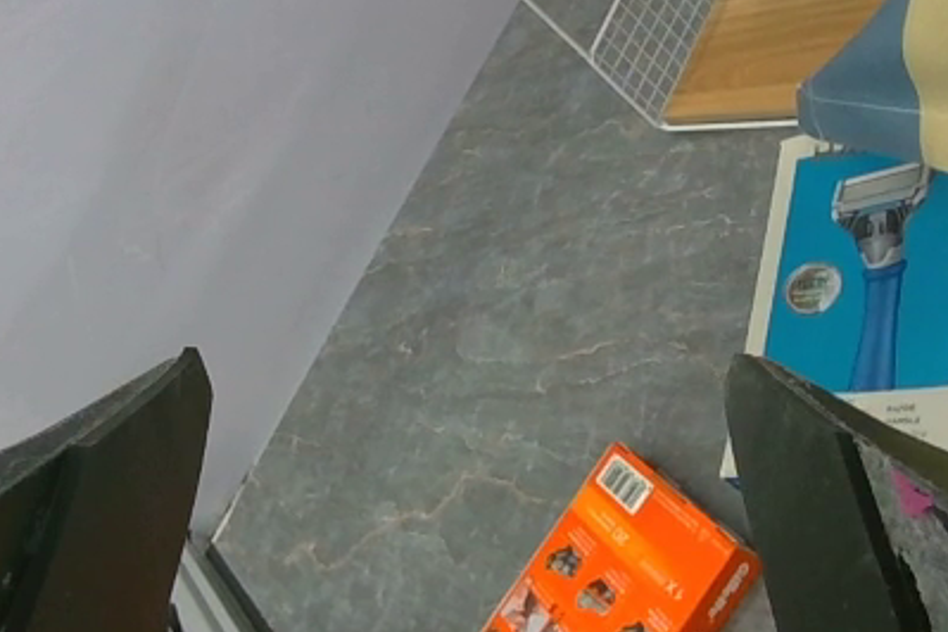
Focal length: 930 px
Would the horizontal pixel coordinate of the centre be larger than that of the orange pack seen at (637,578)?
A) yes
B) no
B) no
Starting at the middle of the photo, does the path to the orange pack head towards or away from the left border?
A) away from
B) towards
A) away from
